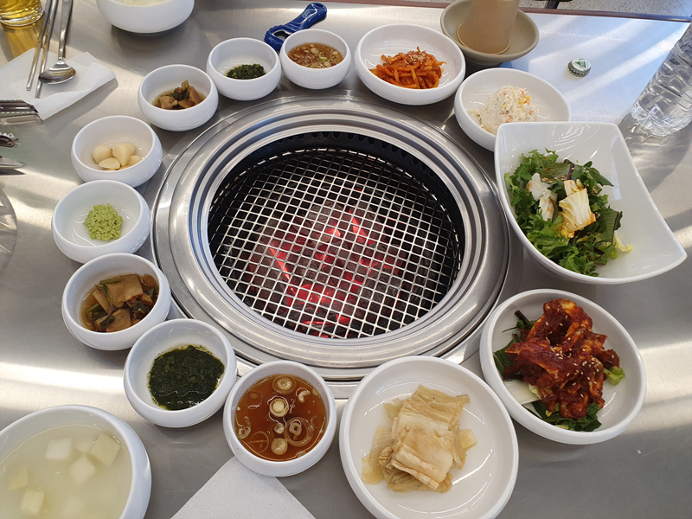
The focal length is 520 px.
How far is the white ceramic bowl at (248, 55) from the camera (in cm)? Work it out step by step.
Edges: (206, 69), (281, 70)
True size: about 9.3 cm
Size in the image = sqrt((281 - 206)^2 + (70 - 69)^2) = 75 px
Distance from the camera = focal length * true size / size in the image = 520 * 9.3 / 75 = 64.5 cm
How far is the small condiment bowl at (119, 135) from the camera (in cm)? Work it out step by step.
Edges: (70, 152), (162, 152)
True size: about 9.7 cm
Size in the image = 162 - 70 = 92 px
Distance from the camera = focal length * true size / size in the image = 520 * 9.7 / 92 = 54.8 cm
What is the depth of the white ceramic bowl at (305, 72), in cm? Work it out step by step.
Edges: (279, 58), (351, 58)
True size: about 9.0 cm
Size in the image = 351 - 279 = 72 px
Distance from the camera = focal length * true size / size in the image = 520 * 9.0 / 72 = 65.0 cm
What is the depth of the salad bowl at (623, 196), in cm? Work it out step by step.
Edges: (499, 128), (685, 258)
True size: about 22.9 cm
Size in the image = sqrt((685 - 499)^2 + (258 - 128)^2) = 227 px
Distance from the camera = focal length * true size / size in the image = 520 * 22.9 / 227 = 52.5 cm
